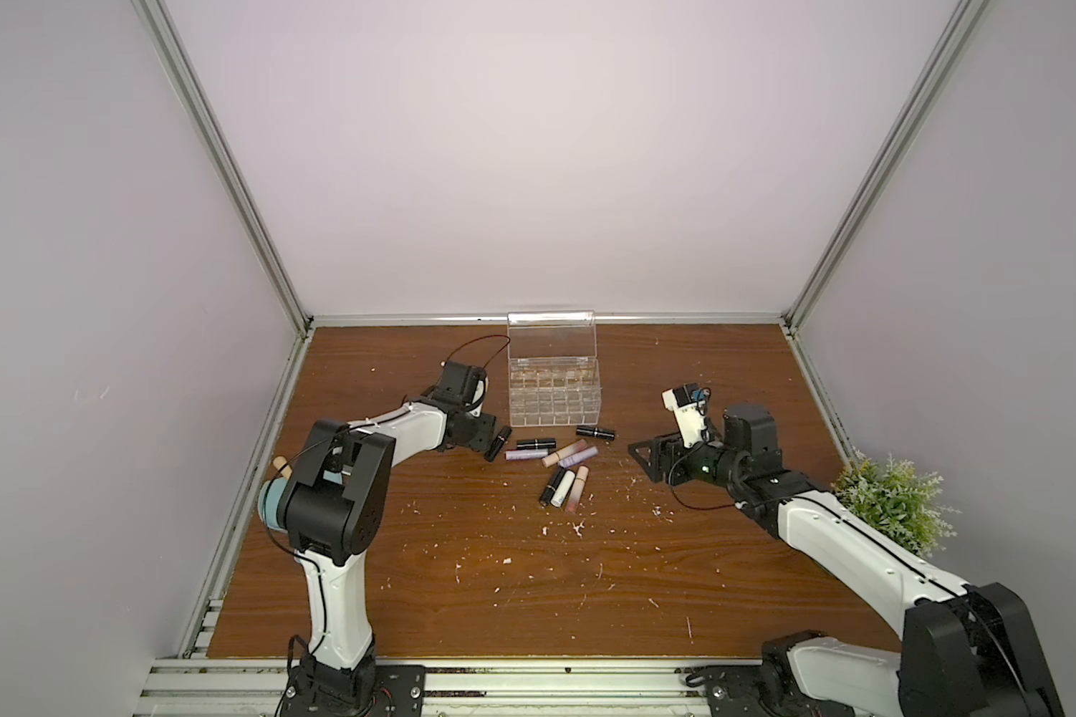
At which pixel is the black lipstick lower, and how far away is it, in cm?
(557, 472), 96.7 cm
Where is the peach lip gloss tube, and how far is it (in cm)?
(551, 459), 98.4 cm
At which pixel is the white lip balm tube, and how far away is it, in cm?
(565, 481), 95.3 cm
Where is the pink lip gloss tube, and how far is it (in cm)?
(579, 486), 95.1 cm
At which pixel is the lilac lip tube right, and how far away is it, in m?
(587, 453), 0.991 m
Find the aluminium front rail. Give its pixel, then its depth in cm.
(464, 695), 76.0 cm
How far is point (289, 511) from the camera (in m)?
0.538
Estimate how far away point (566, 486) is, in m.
0.948
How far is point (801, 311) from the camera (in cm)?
121.9
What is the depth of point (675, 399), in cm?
78.5
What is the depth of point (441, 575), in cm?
86.4
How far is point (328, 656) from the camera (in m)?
0.633
